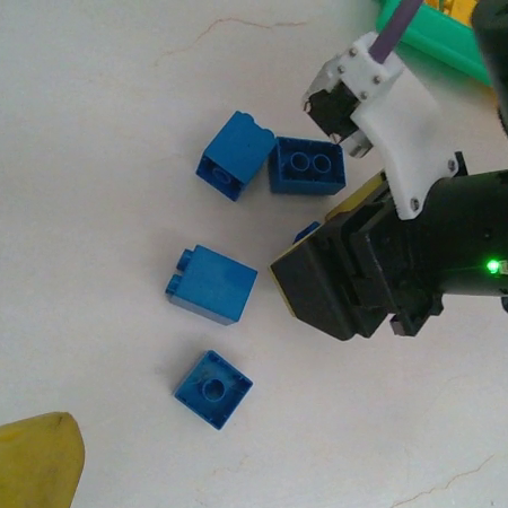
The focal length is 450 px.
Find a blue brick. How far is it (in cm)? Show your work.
Position in the image: (235, 156)
Edge pixels: (212, 185), (258, 126)
Size in the image = sqrt((258 - 212)^2 + (185 - 126)^2) = 75 px
Physical size: about 4.8 cm
Depth = focal length * physical size / size in the image = 450 * 4.8 / 75 = 28.8 cm
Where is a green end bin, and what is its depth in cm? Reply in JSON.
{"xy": [438, 35], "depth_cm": 34.1}
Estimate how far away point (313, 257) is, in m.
0.210
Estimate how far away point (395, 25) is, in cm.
16.5
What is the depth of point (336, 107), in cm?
19.4
